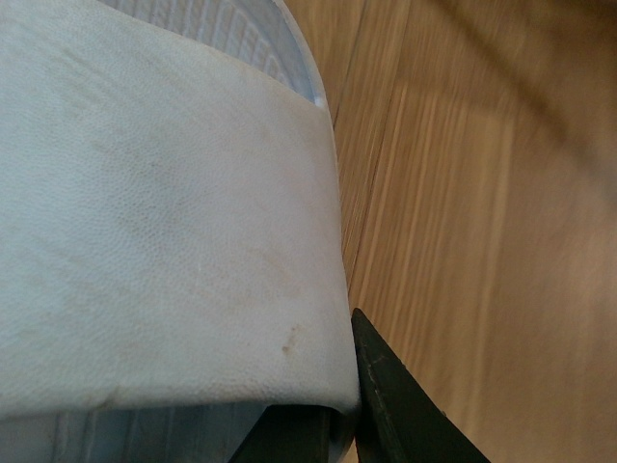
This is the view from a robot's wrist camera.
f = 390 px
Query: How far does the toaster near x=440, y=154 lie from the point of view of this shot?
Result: Can't see any toaster
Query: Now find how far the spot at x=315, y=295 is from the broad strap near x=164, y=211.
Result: 3.0 cm
